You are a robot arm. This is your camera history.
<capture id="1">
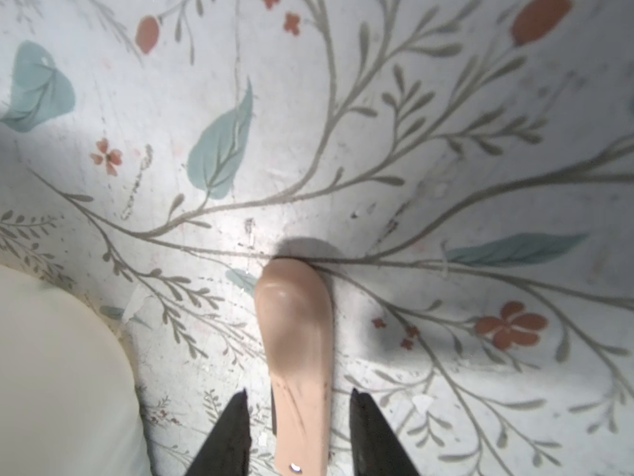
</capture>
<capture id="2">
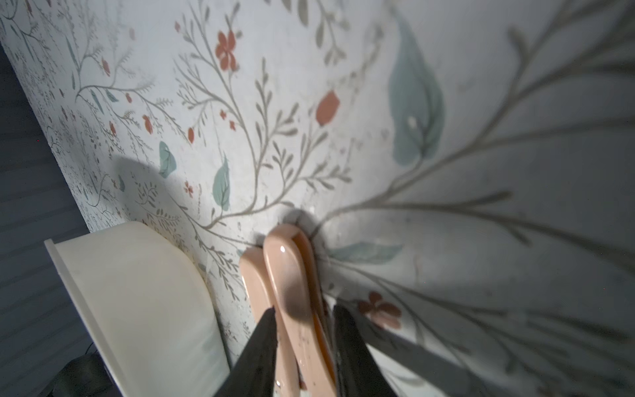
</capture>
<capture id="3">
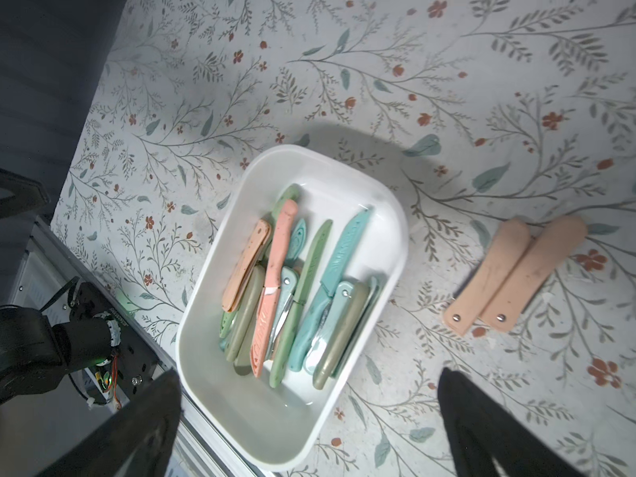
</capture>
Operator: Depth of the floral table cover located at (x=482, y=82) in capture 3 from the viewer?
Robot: The camera sees the floral table cover located at (x=482, y=82) in capture 3 at a depth of 24.1 cm.
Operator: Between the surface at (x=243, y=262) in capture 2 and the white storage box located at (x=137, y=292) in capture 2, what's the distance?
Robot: Taking depth into account, the surface at (x=243, y=262) in capture 2 and the white storage box located at (x=137, y=292) in capture 2 are 9.0 cm apart.
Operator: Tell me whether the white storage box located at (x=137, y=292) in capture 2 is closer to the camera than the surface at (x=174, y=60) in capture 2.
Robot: nope
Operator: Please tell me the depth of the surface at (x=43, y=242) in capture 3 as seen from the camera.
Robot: Measured from the camera, the surface at (x=43, y=242) in capture 3 is 50.3 cm away.
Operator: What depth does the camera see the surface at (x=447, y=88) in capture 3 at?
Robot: In camera coordinates, the surface at (x=447, y=88) in capture 3 has a depth of 25.2 cm.
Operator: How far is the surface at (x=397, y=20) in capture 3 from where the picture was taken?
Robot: Measured from the camera, the surface at (x=397, y=20) in capture 3 is 27.4 cm away.
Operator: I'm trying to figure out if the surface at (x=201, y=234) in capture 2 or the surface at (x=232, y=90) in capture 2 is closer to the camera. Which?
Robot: In the comparison between the surface at (x=201, y=234) in capture 2 and the surface at (x=232, y=90) in capture 2, the closer to the camera is the surface at (x=232, y=90) in capture 2.
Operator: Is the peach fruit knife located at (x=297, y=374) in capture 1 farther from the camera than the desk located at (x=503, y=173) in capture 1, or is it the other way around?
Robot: Given the peach fruit knife located at (x=297, y=374) in capture 1 and the desk located at (x=503, y=173) in capture 1, the farther one from the lens is the peach fruit knife.
